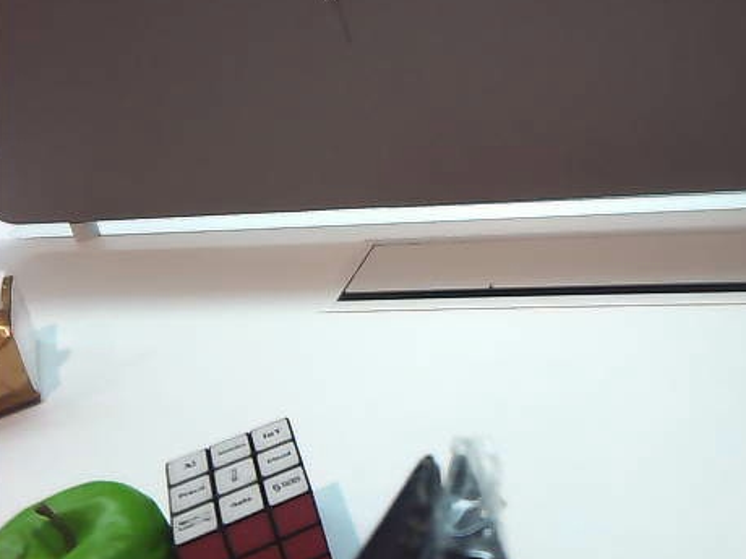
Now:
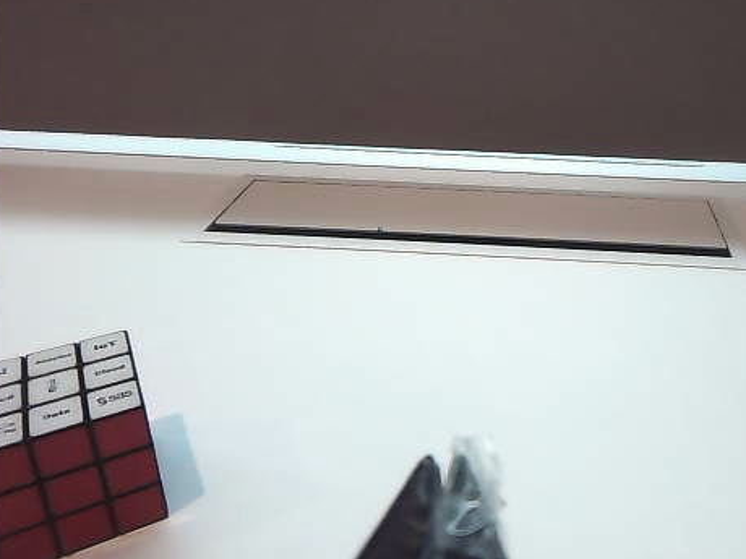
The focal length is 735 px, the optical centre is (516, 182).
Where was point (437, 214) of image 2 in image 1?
[542, 266]
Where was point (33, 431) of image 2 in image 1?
[225, 519]
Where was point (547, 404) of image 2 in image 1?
[662, 458]
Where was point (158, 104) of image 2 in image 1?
[285, 184]
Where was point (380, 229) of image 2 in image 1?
[490, 286]
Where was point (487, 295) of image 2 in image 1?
[596, 348]
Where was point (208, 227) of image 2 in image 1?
[339, 297]
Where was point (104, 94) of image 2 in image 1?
[239, 180]
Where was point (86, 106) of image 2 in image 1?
[225, 191]
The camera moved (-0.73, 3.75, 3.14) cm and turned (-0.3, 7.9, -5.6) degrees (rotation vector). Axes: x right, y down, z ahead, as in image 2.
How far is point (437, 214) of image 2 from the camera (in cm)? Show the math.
Same point in image 1: (542, 266)
Lens distortion: small
Without the rotation = (542, 266) rotated by (0.3, -7.9, 5.6) degrees = (432, 260)
Disparity in y = 260 - 214 = 46 px
Pixels from centre = 260 - 182 = 78 px
Depth = (focal length * move down - pixels from centre * move ahead) / disparity = (735 * 3.75 - 78 * 3.14) / 46 = (2756.25 - 244.92) / 46 = 2511.33 / 46 = 54.6 cm
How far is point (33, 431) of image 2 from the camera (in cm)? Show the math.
Same point in image 1: (225, 519)
Lens distortion: small
Without the rotation = (225, 519) rotated by (0.3, -7.9, 5.6) degrees = (67, 501)
Disparity in y = 501 - 431 = 70 px
Pixels from centre = 501 - 182 = 319 px
Depth = (focal length * move down - pixels from centre * move ahead) / disparity = (735 * 3.75 - 319 * 3.14) / 70 = (2756.25 - 1001.66) / 70 = 1754.59 / 70 = 25.1 cm
